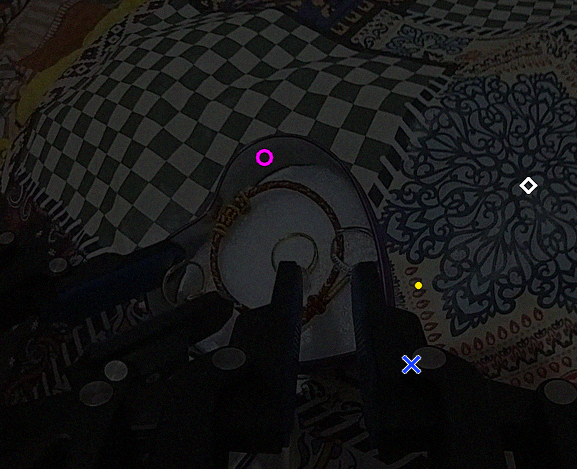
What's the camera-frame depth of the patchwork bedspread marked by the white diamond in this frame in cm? The depth is 16.3 centimeters.
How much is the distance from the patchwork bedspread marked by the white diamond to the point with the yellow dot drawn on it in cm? Just about 6.4 centimeters.
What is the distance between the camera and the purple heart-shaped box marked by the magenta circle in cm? 18.1 centimeters or so.
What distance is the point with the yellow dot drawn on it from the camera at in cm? The point with the yellow dot drawn on it sits about 17.1 centimeters away.
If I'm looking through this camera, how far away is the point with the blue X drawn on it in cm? I'd estimate 7.9 centimeters.
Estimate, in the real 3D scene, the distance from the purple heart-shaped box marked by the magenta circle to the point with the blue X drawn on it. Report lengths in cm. It comes to 12.2 centimeters.
